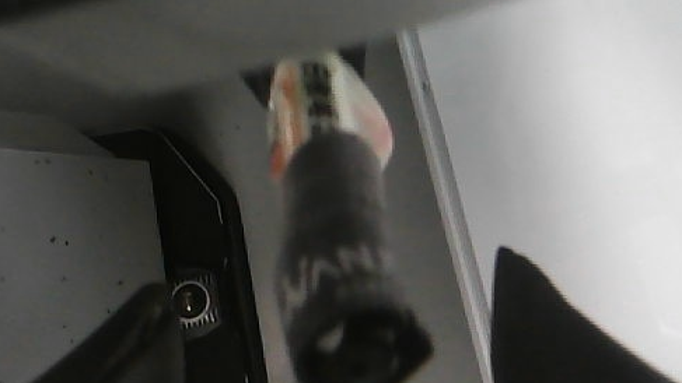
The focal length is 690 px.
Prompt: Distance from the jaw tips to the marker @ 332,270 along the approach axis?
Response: Roughly 0.7 cm ahead of the tips.

